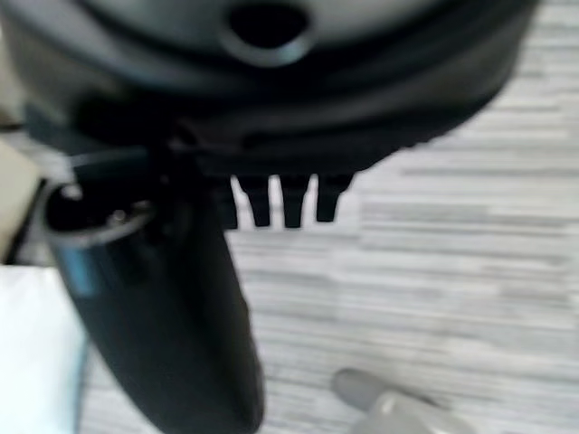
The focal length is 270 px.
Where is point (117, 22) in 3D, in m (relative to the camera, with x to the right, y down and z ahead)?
(-0.026, -0.032, 0.042)

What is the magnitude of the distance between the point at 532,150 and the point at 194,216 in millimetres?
803

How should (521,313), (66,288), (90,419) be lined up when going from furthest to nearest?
1. (90,419)
2. (521,313)
3. (66,288)

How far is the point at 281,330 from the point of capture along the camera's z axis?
0.62 meters

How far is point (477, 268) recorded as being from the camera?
0.56 m

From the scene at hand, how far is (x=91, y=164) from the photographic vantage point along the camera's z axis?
6.0cm

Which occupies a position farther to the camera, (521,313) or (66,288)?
(521,313)

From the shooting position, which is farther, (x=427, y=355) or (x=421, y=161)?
(x=421, y=161)

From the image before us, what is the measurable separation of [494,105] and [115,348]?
0.88 m

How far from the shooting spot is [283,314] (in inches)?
24.75

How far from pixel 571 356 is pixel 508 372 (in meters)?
0.11

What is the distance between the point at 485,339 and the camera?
51.1cm

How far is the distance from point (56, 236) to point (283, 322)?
606 mm

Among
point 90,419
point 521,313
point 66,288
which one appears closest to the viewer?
point 66,288

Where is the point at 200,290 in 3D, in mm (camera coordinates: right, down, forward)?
(-23, 17, 71)

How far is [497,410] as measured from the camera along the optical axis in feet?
1.54

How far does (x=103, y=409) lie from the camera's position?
63.8 cm

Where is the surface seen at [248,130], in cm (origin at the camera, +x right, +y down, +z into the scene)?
(-0.8, -2.1, 5.9)

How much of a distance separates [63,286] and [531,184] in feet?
2.57

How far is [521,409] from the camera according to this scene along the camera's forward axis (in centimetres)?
46.1

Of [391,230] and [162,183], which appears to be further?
[391,230]

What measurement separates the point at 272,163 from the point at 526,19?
0.06 metres

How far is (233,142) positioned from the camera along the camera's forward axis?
2.41 inches
